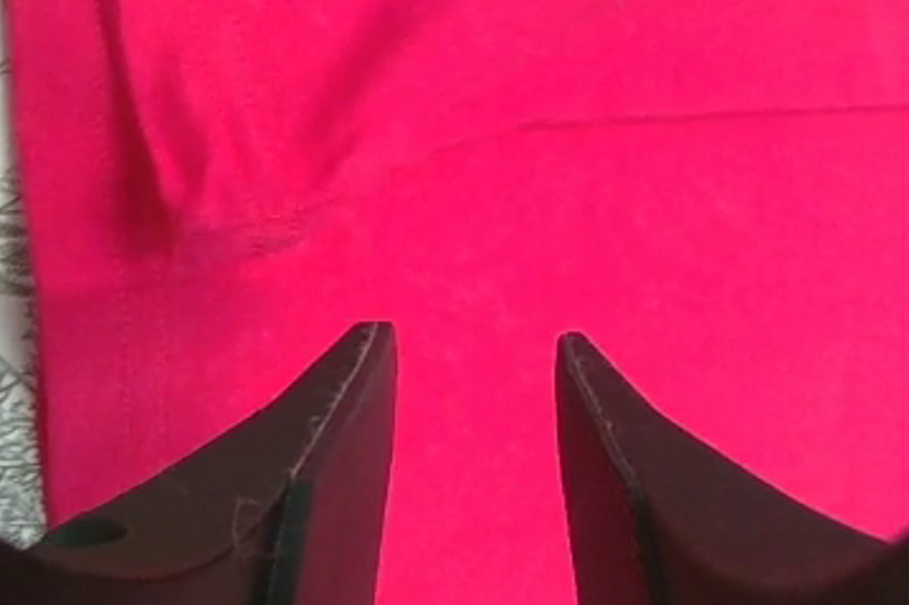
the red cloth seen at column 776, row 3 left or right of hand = right
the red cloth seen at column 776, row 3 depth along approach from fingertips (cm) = 12
